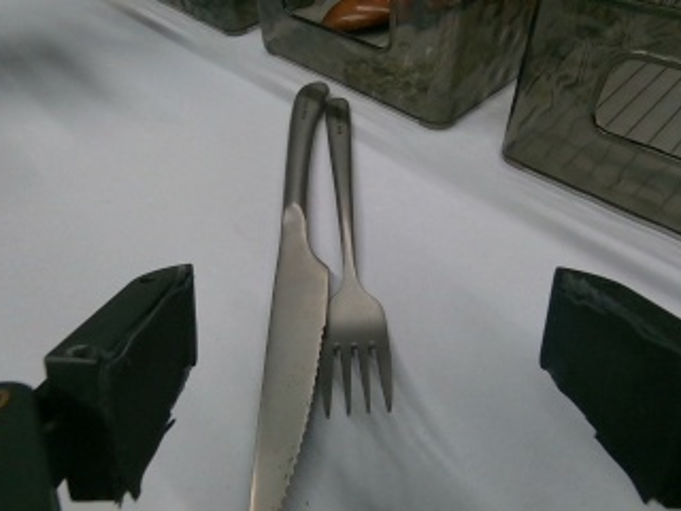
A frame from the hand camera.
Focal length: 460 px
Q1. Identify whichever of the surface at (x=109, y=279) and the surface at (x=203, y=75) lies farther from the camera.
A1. surface at (x=203, y=75)

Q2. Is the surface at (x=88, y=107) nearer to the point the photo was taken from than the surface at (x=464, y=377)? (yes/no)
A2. No

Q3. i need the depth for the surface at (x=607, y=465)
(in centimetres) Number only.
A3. 12.8

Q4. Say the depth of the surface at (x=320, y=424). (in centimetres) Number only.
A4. 14.0

